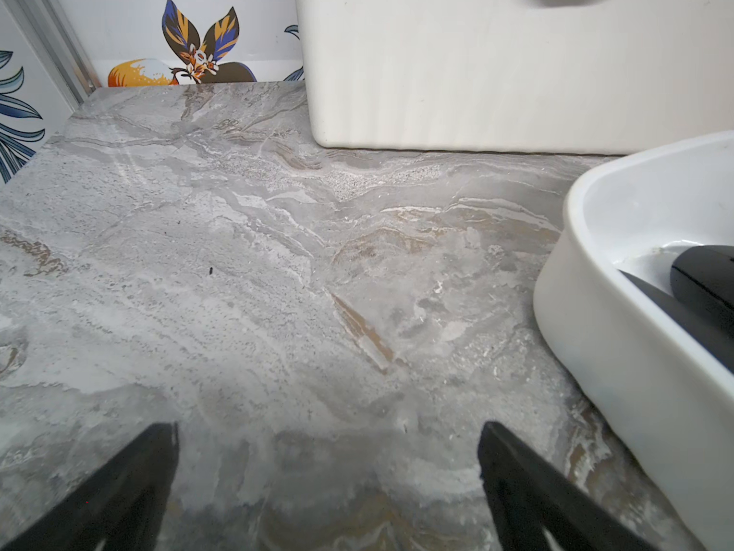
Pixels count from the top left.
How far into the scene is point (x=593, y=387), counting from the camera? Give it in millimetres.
154 millimeters.
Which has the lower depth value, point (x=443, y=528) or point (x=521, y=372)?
Point (x=443, y=528).
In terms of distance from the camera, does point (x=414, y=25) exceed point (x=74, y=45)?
No.
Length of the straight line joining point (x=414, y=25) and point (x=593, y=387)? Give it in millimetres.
198 millimeters.
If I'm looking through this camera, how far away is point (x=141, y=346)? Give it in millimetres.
160 millimeters.
